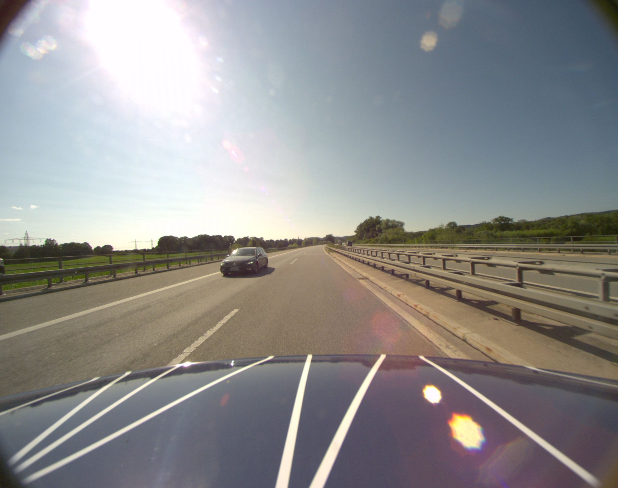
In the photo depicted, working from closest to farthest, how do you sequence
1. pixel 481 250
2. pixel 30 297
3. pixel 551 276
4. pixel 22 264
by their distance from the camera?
pixel 551 276 < pixel 30 297 < pixel 22 264 < pixel 481 250

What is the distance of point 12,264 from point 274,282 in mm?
9570

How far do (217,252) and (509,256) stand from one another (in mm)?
26743

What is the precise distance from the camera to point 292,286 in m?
8.68

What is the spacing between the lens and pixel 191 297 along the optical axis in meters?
7.16

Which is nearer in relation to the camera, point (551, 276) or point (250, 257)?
point (551, 276)

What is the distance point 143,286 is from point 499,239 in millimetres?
28904

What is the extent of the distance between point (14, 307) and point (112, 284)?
12.0 feet

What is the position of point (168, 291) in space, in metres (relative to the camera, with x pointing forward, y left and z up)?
(8.46, 5.52, -1.75)

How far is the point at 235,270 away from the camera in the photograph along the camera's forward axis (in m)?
11.0

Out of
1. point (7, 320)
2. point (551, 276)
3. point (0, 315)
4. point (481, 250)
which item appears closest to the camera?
point (551, 276)

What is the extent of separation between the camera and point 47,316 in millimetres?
5436

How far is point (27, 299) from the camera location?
7033 mm

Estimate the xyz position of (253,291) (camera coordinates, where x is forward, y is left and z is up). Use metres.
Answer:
(7.86, 2.07, -1.62)

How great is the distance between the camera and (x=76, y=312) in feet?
18.7

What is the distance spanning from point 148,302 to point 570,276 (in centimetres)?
1008

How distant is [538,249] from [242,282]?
76.6ft

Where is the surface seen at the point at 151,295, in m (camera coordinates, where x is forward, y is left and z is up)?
(7.72, 5.62, -1.75)

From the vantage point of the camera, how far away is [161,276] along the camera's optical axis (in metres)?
12.3

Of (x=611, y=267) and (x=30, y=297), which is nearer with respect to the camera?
(x=30, y=297)

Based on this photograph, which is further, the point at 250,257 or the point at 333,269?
the point at 333,269

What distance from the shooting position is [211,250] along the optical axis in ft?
76.2
